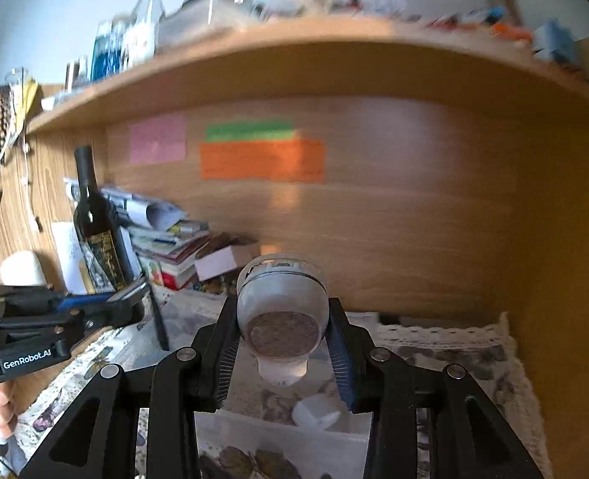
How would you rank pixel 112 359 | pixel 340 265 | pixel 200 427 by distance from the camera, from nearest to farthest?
pixel 200 427
pixel 112 359
pixel 340 265

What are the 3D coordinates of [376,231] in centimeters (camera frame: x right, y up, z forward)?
(12.1, 1.2, 37.2)

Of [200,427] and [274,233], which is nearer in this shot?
[200,427]

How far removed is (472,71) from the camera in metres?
0.129

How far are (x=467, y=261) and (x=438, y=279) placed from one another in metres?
0.056

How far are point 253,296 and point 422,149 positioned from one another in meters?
0.320

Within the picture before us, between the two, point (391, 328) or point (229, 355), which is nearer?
point (229, 355)

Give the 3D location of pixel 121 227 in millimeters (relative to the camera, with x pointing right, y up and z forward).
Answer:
(-260, 20, 329)

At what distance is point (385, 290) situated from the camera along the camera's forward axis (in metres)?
0.399

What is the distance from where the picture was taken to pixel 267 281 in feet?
0.340

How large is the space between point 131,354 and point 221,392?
1.017 ft

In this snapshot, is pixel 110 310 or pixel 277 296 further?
pixel 110 310

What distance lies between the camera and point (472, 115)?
0.268 meters

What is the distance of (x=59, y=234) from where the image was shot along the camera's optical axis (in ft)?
1.042

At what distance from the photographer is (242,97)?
12.87 inches

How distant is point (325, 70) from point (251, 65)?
0.216 feet

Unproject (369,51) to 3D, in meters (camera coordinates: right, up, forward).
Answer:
(0.052, 0.127, 0.137)

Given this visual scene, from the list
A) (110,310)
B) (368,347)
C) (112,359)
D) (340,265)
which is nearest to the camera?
(368,347)

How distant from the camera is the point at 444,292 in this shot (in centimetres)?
37.2

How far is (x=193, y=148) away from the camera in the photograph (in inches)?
15.55

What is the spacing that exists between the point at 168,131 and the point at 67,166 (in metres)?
0.224

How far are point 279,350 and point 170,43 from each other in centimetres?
20.4

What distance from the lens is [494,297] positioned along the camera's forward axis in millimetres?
324
